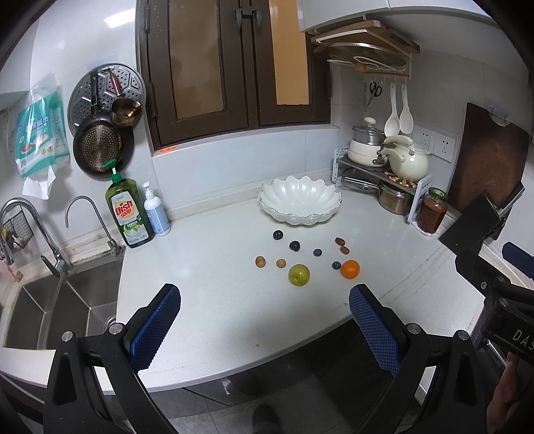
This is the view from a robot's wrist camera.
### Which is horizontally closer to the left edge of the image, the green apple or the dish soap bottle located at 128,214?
the dish soap bottle

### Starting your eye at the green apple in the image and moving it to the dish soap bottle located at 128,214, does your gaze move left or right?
left

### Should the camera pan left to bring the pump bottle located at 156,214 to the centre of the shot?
yes

